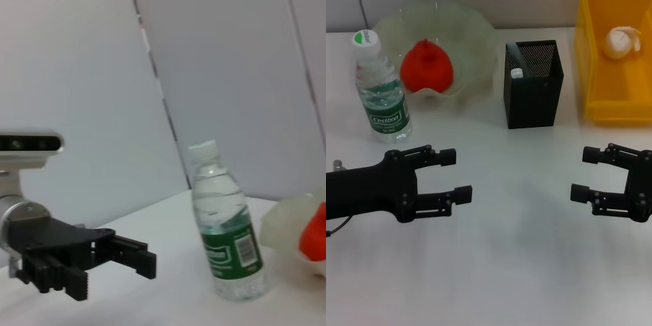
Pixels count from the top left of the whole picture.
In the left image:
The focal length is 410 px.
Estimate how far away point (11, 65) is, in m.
0.83
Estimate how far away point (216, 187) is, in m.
0.44
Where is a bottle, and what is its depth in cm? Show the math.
Location: (227, 238)
Edges: (202, 142), (245, 299)
Span in the image = sqrt((245 - 202)**2 + (299 - 142)**2) = 163 px
Real span ~ 17.8 cm
Depth = focal length * real span / span in the image = 410 * 17.8 / 163 = 44.8 cm
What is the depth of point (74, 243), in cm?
34.7
